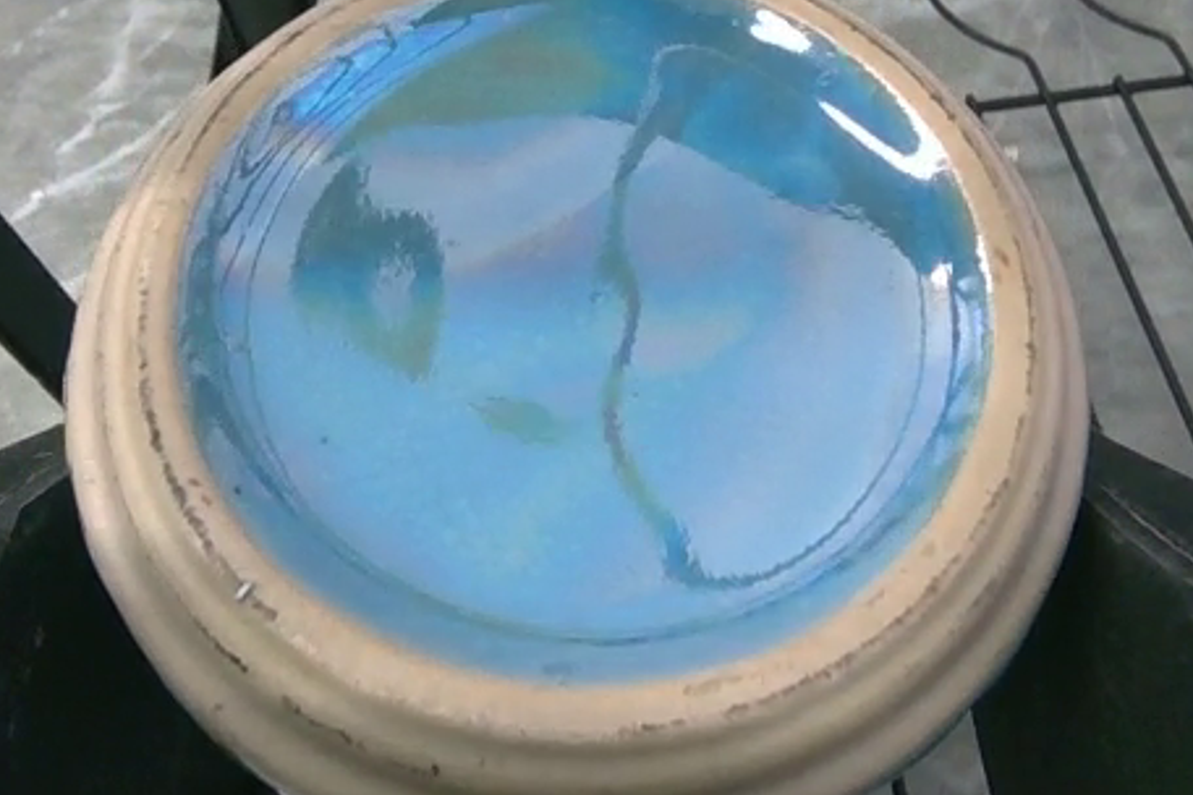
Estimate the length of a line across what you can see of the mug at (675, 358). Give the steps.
Physical size ~ 7.4 cm
Edges: (134, 629), (1021, 186)
Size in pixels = sqrt((1021 - 134)**2 + (629 - 186)**2) = 991 px
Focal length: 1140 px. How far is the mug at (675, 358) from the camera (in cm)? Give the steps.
Depth = focal length * physical size / size in pixels = 1140 * 7.4 / 991 = 8.5 cm
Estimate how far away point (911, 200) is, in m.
0.093
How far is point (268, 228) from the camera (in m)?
0.091
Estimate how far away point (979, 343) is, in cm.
8.6
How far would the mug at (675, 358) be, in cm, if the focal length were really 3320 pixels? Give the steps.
Depth = focal length * physical size / size in pixels = 3320 * 7.4 / 991 = 24.8 cm
